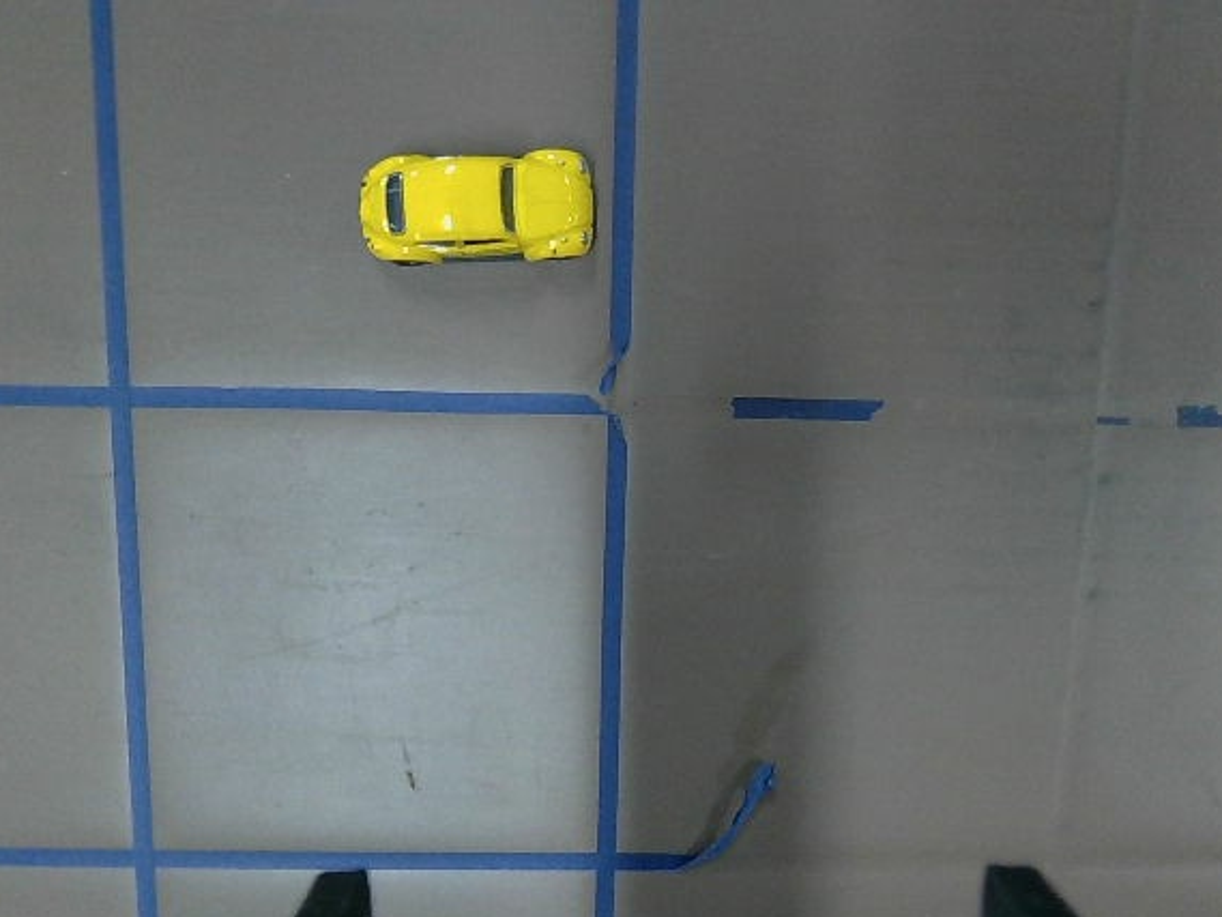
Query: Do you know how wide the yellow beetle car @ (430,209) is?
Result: 0.042 m or so.
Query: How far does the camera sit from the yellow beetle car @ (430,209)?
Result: Its depth is about 0.431 m.
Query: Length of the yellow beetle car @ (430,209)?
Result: Approximately 0.104 m.
